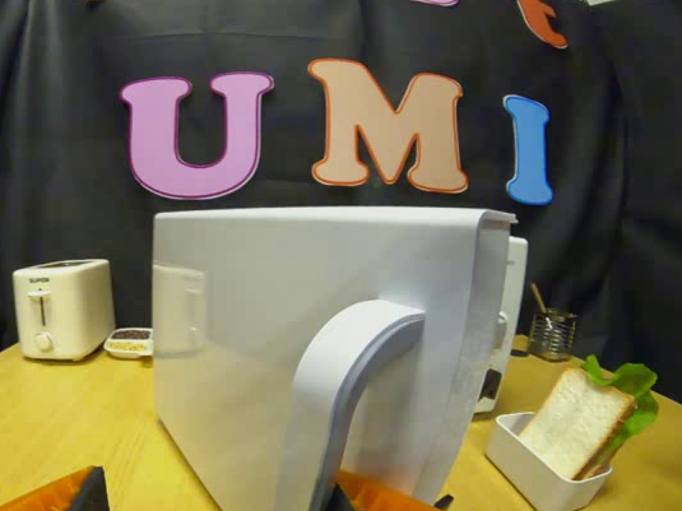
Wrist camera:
> need distance the light wooden tabletop at (1,444) to the cream toaster at (63,309)
(in mm)
Around 310 mm.
> need distance the spot at pixel (101,250) to the door handle at (339,431)
(in mm)
Around 791 mm.
> need distance the spot at pixel (268,170) to the small dish at (129,343)
(in mm)
Around 449 mm.
> need distance the spot at pixel (417,172) to the spot at pixel (404,135)
(in mm)
Around 87 mm.
> need distance the spot at pixel (349,12) to the spot at pixel (239,232)
(in mm)
Around 826 mm.
> How far does the camera sit from the light wooden tabletop at (1,444)? (in mm)
Around 244 mm.
> Which has the larger distance to the camera, the cream toaster at (63,309) or the small dish at (129,343)?
The small dish.
